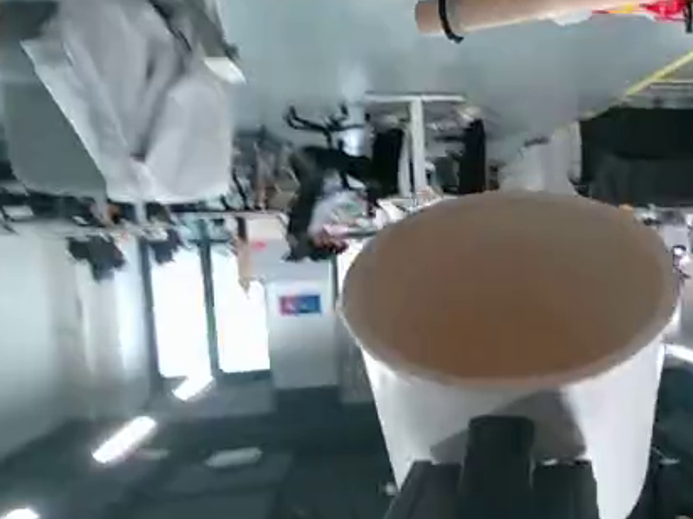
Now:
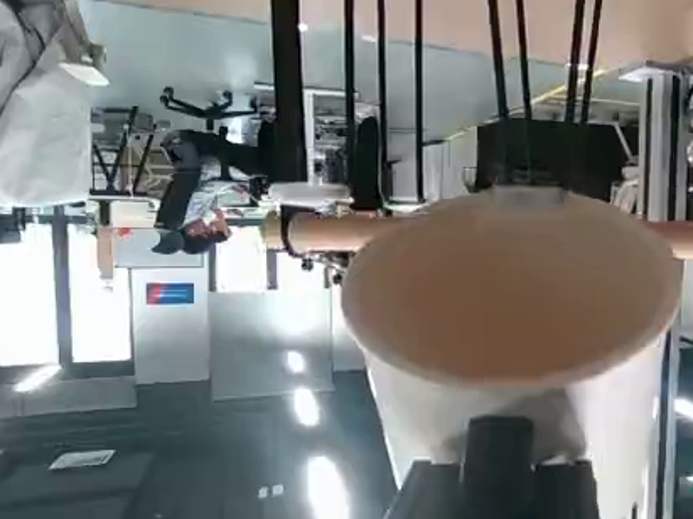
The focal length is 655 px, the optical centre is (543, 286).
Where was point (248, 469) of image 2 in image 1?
[374, 468]
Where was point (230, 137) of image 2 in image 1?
[346, 150]
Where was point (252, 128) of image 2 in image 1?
[366, 142]
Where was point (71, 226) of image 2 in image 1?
[214, 248]
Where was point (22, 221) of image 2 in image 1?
[174, 246]
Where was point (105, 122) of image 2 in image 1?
[240, 146]
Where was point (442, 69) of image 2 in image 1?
[539, 62]
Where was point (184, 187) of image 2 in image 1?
[309, 197]
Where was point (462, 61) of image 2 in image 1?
[563, 52]
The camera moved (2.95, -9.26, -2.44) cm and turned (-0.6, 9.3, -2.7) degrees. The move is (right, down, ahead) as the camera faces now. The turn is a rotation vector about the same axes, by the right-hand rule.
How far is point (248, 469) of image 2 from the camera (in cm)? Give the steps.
Match in image 1: (374, 468)
Lens distortion: small
Corrected for the turn = (374, 468) rotated by (0.6, -9.3, 2.7) degrees = (246, 460)
Disparity in y = 460 - 469 = -9 px, too small to triangulate
Depth by eye ~ 555.7 cm
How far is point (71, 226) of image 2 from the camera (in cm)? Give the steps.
Match in image 1: (214, 248)
Lens distortion: small
Corrected for the turn = (214, 248) rotated by (0.6, -9.3, 2.7) degrees = (70, 217)
Disparity in y = 217 - 226 = -9 px, too small to triangulate
Depth by eye ~ 558.8 cm
